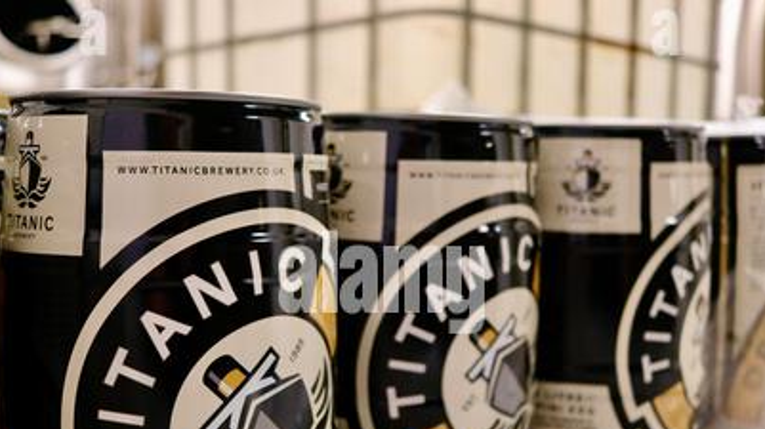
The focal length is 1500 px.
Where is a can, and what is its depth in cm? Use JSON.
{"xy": [168, 330], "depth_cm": 75.8}
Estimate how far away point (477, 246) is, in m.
0.89
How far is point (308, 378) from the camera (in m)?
0.80
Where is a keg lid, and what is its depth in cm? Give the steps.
Location: (161, 96)
Endpoints: (16, 96), (317, 107)
Size in pixels = sqrt((317 - 16)^2 + (107 - 96)^2) = 301 px
Real size: about 15.2 cm
Distance = focal length * real size / size in pixels = 1500 * 15.2 / 301 = 75.7 cm
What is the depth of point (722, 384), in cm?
110.3
